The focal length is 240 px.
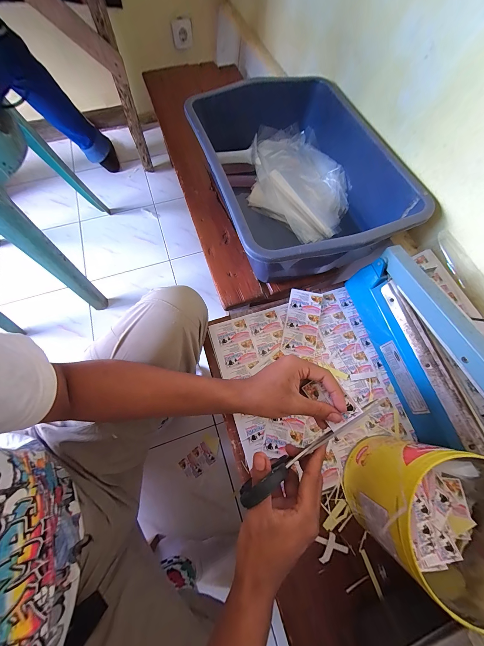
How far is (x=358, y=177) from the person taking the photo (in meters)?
0.58

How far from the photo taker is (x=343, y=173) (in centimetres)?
59.3

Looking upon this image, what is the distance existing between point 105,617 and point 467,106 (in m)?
0.91

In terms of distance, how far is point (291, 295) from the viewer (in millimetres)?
509

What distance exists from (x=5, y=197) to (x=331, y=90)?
77.5 centimetres

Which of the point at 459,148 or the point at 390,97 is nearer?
the point at 459,148

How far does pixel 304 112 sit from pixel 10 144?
68.4cm

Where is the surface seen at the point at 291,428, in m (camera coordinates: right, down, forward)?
(0.084, 0.181, 0.414)

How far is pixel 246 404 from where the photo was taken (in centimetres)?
29.6

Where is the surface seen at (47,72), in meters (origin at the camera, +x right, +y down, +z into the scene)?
(-0.664, -0.858, 0.822)

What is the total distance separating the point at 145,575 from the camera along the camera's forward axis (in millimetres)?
376

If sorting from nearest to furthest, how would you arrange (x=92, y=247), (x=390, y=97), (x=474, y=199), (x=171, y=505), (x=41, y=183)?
(x=474, y=199), (x=390, y=97), (x=171, y=505), (x=92, y=247), (x=41, y=183)

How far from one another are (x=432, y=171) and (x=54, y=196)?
4.373ft

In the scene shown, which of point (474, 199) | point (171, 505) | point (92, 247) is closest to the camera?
point (474, 199)

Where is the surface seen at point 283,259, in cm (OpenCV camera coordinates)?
(6.7, -10.3, 39.0)

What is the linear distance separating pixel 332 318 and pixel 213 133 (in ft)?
1.97

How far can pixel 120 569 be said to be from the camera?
36.8 centimetres

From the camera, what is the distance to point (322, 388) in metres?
0.32

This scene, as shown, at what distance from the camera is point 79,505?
1.098 feet

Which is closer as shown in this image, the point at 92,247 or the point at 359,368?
the point at 359,368

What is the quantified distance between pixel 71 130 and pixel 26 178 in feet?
1.04

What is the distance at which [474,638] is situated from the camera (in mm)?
235
